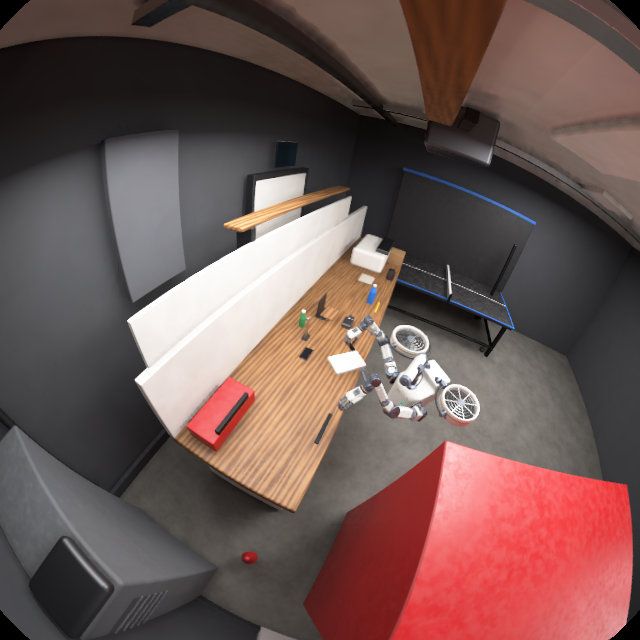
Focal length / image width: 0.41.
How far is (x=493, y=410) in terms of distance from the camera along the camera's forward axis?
3.041 metres

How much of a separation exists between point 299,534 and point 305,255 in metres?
2.584

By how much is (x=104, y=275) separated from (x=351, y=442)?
264.2 cm

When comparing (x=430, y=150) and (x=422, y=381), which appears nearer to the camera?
(x=422, y=381)

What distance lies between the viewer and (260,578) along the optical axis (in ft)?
4.406

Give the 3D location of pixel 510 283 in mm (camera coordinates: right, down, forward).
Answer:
(3938, -755, 4347)

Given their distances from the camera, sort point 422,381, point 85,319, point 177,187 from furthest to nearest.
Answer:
1. point 422,381
2. point 177,187
3. point 85,319

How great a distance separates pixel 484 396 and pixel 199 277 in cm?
391.5

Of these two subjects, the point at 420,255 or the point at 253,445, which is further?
the point at 420,255

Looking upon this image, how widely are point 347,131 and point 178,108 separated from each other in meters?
3.448

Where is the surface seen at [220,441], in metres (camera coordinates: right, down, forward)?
(-0.605, 0.739, 1.386)

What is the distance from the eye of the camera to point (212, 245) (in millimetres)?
2050

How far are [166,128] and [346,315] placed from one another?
2279mm

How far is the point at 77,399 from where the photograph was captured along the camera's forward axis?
44.65 inches

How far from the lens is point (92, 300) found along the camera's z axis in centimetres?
113.2

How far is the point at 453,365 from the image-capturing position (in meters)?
3.673

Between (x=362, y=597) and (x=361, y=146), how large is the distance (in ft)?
18.776

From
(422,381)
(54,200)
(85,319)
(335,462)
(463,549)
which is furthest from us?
(335,462)

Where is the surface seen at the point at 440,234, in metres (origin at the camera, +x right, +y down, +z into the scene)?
(2.261, -1.605, 4.350)

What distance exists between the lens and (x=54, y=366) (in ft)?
3.074

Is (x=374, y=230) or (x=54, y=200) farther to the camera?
(x=374, y=230)

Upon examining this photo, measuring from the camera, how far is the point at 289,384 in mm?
1895

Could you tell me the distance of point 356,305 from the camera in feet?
9.262
